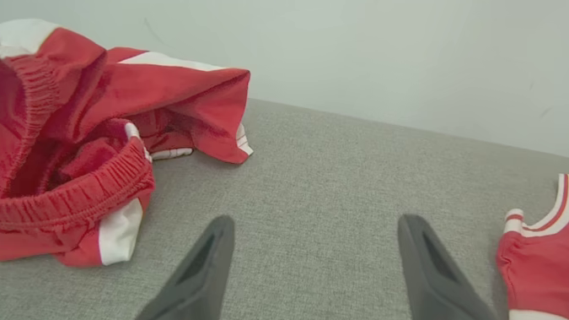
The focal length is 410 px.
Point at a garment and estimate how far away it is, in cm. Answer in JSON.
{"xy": [39, 122], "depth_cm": 19.6}
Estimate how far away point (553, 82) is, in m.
0.551
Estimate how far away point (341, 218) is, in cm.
26.9
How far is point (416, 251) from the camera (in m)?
0.091
